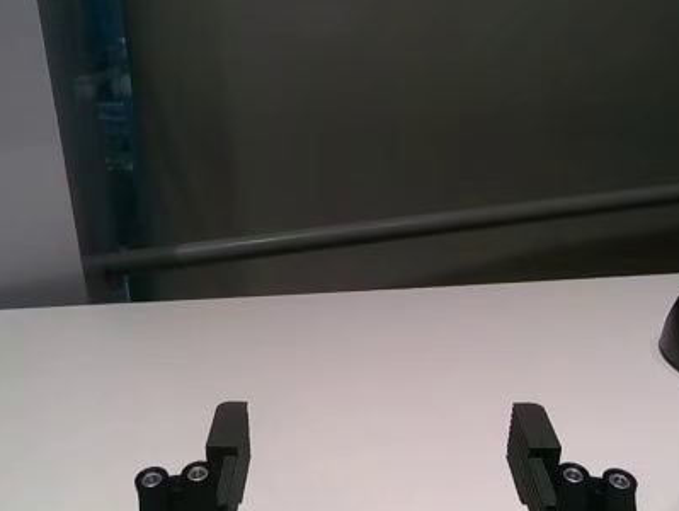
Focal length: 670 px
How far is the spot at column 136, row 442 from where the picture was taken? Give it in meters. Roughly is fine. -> 0.32 meters
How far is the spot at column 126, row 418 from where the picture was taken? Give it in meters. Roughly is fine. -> 0.34 meters
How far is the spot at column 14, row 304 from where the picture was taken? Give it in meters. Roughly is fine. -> 0.50 meters
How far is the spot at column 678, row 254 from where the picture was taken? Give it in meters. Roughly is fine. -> 0.97 meters
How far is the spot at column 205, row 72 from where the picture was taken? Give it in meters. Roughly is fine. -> 0.68 meters
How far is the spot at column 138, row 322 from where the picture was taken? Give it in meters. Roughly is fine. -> 0.44 meters
